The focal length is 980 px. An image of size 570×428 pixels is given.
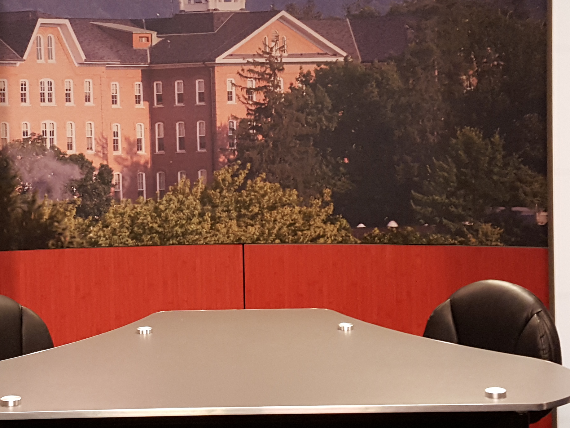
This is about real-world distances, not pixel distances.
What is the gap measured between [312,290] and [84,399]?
258 centimetres

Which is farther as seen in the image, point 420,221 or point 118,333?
point 420,221

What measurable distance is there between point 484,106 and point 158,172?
1.70m

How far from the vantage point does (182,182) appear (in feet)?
16.9

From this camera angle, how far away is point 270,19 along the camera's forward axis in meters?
5.08

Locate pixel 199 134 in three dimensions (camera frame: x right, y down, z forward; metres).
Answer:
(-0.45, -0.42, 5.16)

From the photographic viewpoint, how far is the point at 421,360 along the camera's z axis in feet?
9.54

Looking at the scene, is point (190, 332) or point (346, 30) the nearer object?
point (190, 332)

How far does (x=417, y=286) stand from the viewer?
15.9 feet

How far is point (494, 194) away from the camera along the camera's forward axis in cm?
479

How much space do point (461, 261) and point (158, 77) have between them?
1.80 m

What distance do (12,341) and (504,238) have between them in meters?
2.43

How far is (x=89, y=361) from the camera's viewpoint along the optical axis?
2.92m

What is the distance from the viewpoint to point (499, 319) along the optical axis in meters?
3.50

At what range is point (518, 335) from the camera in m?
3.42

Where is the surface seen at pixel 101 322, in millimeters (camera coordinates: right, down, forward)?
(-922, 541, 4943)

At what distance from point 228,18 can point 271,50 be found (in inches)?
11.1

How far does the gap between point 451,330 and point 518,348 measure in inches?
12.2

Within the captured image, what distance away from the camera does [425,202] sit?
16.3ft

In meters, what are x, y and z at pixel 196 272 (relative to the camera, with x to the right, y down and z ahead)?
(-0.45, 0.29, 4.98)

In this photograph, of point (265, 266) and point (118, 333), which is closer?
point (118, 333)
